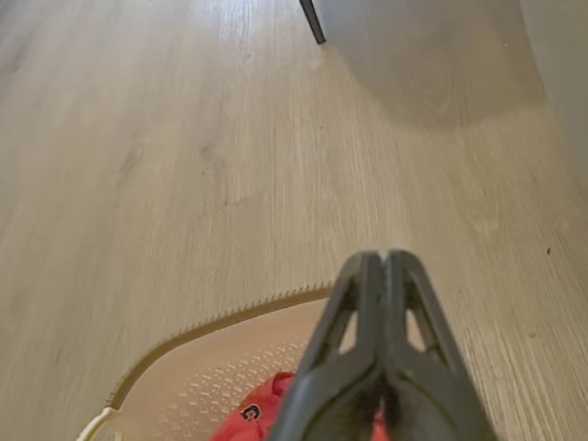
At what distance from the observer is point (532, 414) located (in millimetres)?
515

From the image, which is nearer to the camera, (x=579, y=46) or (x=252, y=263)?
(x=579, y=46)

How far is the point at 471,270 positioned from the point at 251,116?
535mm

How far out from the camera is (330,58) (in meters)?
1.044

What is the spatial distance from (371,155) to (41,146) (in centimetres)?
84.7

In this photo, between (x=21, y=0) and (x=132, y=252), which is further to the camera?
(x=21, y=0)

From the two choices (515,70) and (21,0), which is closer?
(515,70)

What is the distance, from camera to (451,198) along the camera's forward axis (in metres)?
0.708

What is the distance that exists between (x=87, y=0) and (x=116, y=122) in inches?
32.09

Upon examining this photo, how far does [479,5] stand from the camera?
924 mm

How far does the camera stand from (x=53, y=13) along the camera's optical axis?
78.51 inches

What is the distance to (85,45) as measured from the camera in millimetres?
1668

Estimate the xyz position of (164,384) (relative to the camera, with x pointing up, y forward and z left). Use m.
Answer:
(-0.136, 0.564, 0.107)

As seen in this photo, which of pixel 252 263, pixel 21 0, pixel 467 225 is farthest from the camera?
pixel 21 0

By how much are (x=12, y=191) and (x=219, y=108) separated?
480 mm

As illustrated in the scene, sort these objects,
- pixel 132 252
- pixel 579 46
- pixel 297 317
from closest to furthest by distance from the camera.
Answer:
1. pixel 579 46
2. pixel 297 317
3. pixel 132 252

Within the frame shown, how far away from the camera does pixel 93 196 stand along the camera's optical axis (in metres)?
1.140

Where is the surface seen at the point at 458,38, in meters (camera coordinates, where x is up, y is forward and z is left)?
(0.270, 0.899, -0.243)

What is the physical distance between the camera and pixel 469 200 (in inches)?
27.31

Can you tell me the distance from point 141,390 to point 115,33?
1.279 meters

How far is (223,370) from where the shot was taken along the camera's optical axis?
562mm

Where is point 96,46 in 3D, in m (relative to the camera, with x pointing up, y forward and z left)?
(0.441, 1.631, 0.492)

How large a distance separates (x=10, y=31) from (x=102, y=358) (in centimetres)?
161.4
